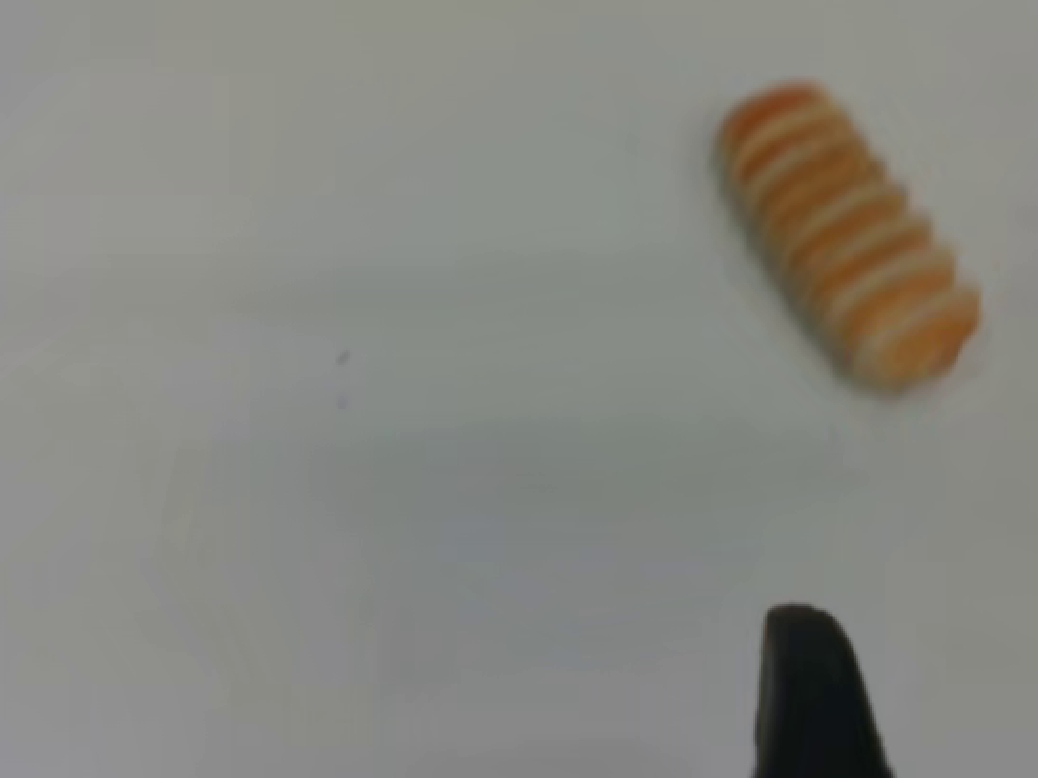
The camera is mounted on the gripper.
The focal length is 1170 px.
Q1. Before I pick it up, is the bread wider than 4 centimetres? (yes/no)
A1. Yes.

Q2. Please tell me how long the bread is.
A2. Roughly 13.1 centimetres.

